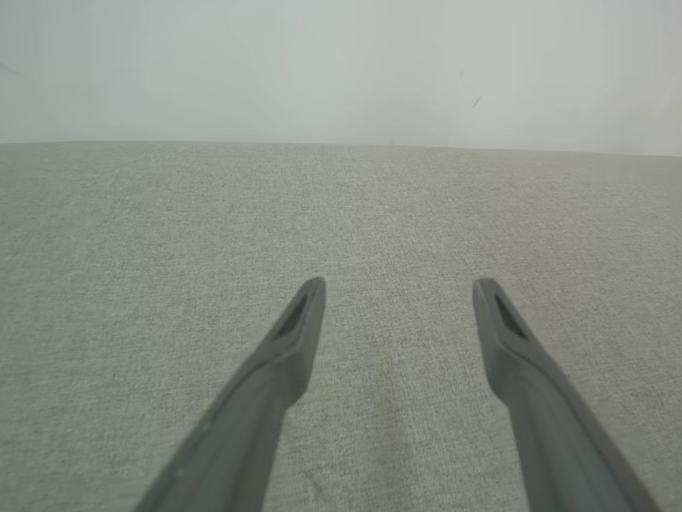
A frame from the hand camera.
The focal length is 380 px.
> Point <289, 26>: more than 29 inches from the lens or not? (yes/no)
no
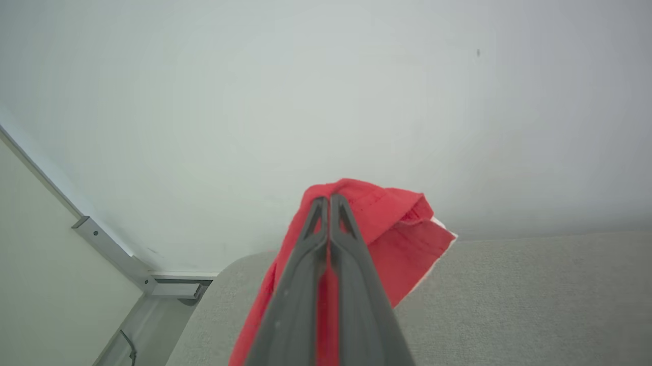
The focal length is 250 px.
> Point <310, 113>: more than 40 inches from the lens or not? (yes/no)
no
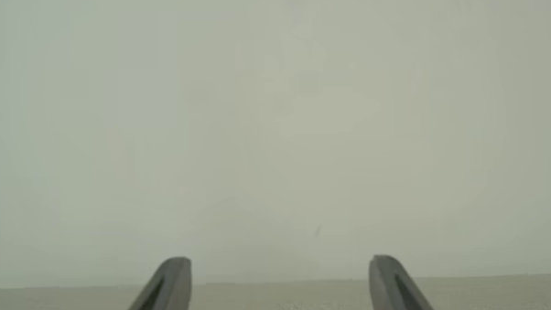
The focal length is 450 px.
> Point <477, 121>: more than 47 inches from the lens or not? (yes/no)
no
